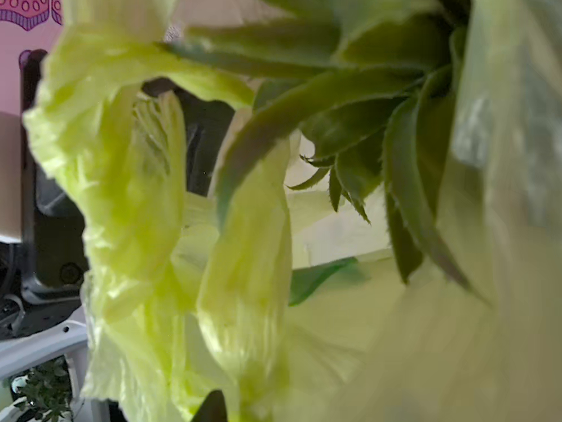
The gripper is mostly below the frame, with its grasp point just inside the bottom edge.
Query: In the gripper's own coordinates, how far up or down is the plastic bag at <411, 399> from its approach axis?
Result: 2 cm up
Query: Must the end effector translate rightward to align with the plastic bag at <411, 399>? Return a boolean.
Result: true
